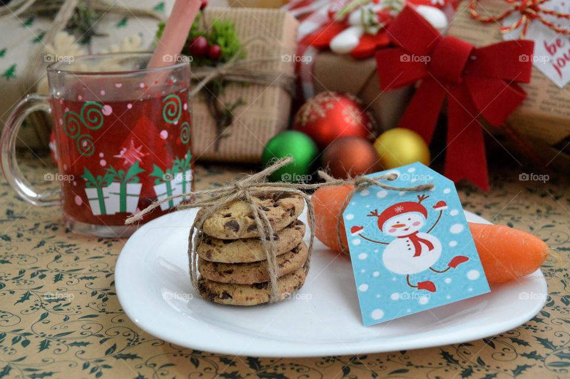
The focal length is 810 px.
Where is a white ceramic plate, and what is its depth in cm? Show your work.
Position in the image: (299, 316)
Opposite edges: (118, 290), (528, 319)
Size in pixels = √((528 − 118)² + (319 − 290)²) = 411 px
Physical size ≈ 22.4 cm
Depth = focal length × physical size ÷ size in pixels = 810 × 22.4 ÷ 411 = 44.1 cm
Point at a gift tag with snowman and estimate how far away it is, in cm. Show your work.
Position in the image: (410, 246)
Opposite edges: (401, 167), (420, 310)
Size in pixels = √((420 − 401)² + (310 − 167)²) = 144 px
Physical size ≈ 8.2 cm
Depth = focal length × physical size ÷ size in pixels = 810 × 8.2 ÷ 144 = 46.1 cm
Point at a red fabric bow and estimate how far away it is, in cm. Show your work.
Position in the image: (454, 85)
Opposite edges: (397, 17), (488, 188)
Size in pixels = √((488 − 397)² + (188 − 17)²) = 194 px
Physical size ≈ 15.7 cm
Depth = focal length × physical size ÷ size in pixels = 810 × 15.7 ÷ 194 = 65.6 cm
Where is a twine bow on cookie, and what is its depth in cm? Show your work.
Position in the image: (260, 218)
Opposite edges: (127, 223), (431, 185)
Size in pixels = √((431 − 127)² + (223 − 185)²) = 306 px
Physical size ≈ 17.4 cm
Depth = focal length × physical size ÷ size in pixels = 810 × 17.4 ÷ 306 = 46.1 cm
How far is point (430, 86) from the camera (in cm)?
66.7
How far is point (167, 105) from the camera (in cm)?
54.9
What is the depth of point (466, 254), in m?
0.449
